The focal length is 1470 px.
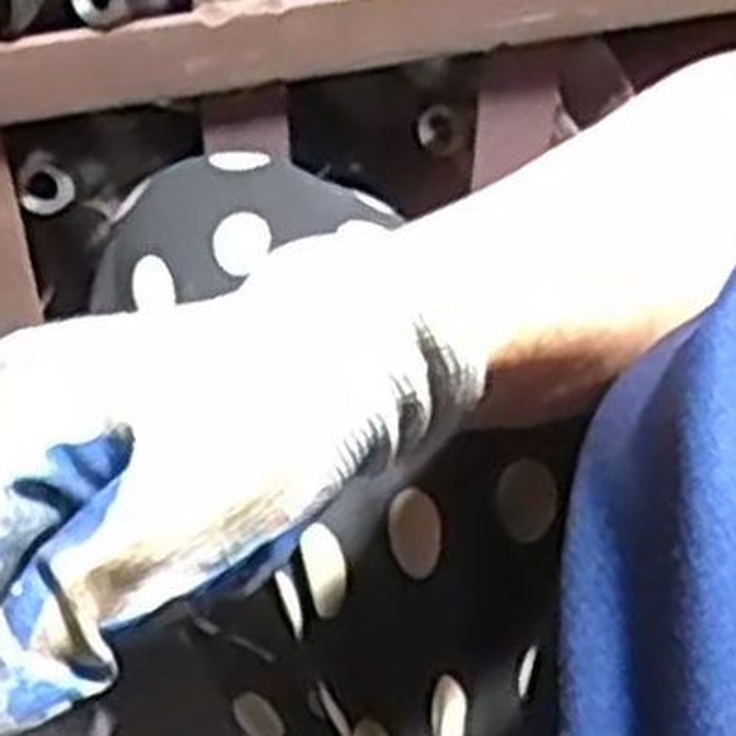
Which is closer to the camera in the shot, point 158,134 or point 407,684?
point 407,684

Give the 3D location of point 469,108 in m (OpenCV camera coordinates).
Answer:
(0.050, -0.129, 0.726)

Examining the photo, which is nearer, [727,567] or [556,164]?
[727,567]

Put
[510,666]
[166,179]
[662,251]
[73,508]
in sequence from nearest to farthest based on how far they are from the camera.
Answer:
[73,508], [662,251], [510,666], [166,179]

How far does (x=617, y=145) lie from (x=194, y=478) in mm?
181

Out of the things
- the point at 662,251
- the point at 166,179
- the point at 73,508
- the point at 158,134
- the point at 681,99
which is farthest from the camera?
the point at 158,134

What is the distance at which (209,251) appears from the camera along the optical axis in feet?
1.886

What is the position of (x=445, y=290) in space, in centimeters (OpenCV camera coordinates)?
(1.8, -1.8, 35.2)

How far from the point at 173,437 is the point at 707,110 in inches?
8.00

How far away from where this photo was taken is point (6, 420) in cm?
29.5

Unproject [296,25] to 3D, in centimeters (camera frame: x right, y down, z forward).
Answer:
(-3.1, -14.8, 63.0)

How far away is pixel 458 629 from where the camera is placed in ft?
1.659

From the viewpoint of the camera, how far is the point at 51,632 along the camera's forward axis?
29.6 centimetres

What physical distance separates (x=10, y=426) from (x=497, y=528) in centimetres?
24.9

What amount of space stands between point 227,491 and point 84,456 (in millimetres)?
30

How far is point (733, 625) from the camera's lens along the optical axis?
25.6 centimetres

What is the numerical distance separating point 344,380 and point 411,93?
45.7cm

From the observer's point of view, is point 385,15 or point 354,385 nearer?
point 354,385

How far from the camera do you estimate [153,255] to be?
579 mm

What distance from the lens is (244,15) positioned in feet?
2.038

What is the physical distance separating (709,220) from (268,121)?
0.313 metres

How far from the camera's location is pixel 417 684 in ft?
1.664

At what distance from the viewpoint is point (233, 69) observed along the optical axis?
641 mm
